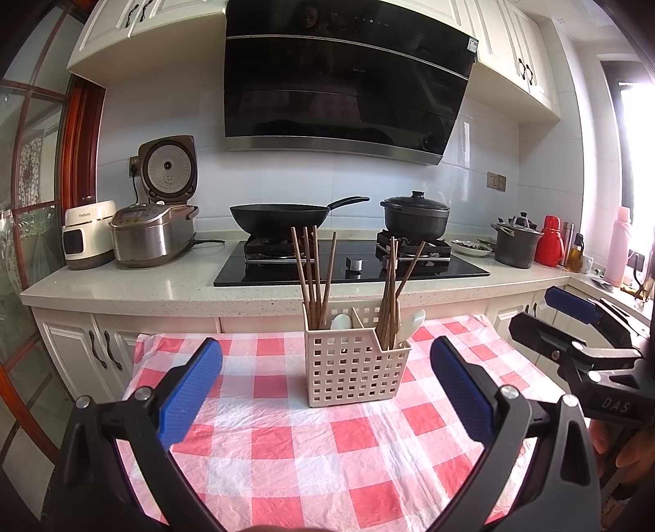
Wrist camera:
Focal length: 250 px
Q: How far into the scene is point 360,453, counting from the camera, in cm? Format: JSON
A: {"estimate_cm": 26.5}
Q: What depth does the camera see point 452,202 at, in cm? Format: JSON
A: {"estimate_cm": 116.3}
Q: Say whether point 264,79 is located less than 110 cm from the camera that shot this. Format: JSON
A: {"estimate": true}
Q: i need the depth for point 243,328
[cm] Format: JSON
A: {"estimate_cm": 52.4}
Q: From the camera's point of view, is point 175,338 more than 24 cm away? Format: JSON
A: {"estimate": true}
